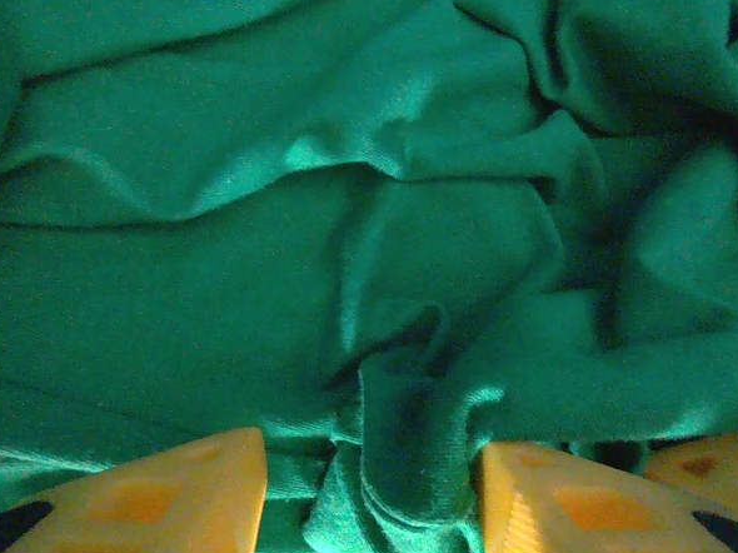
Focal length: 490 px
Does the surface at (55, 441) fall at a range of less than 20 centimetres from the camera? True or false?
True.
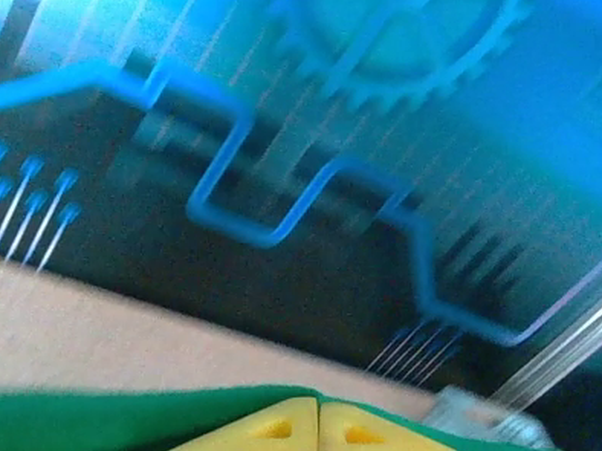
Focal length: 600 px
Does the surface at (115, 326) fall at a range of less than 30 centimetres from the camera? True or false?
False.
